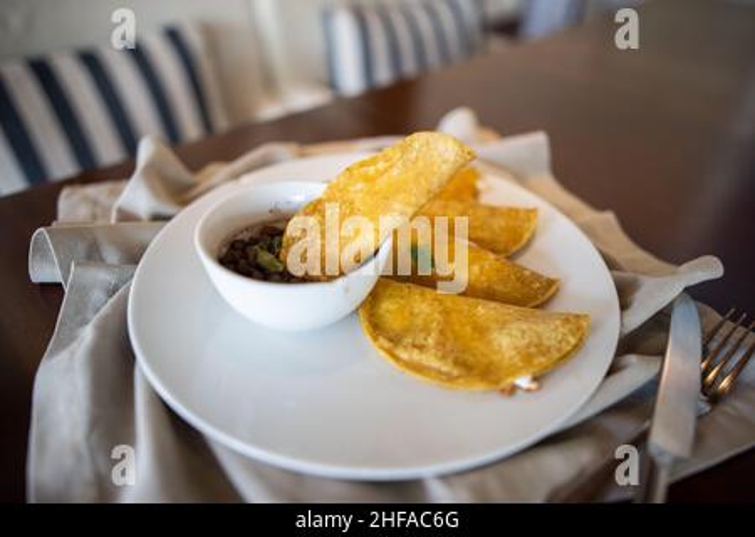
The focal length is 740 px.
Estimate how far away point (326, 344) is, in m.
0.416
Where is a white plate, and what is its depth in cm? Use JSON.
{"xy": [341, 364], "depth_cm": 40.4}
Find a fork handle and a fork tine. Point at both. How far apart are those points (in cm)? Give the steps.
Fork handle: at (596, 474), depth ≈ 37.6 cm
Fork tine: at (720, 344), depth ≈ 42.3 cm
Difference across the image ≈ 10.5 cm
Depth difference = 42.3 - 37.6 = 4.7 cm
Distance = sqrt(difference across the image^2 + depth difference^2) = sqrt(10.5^2 + 4.7^2) = 11.5 cm
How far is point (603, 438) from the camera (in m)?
0.384
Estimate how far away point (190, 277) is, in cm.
45.1
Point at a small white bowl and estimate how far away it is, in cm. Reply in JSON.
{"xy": [272, 294], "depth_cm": 39.2}
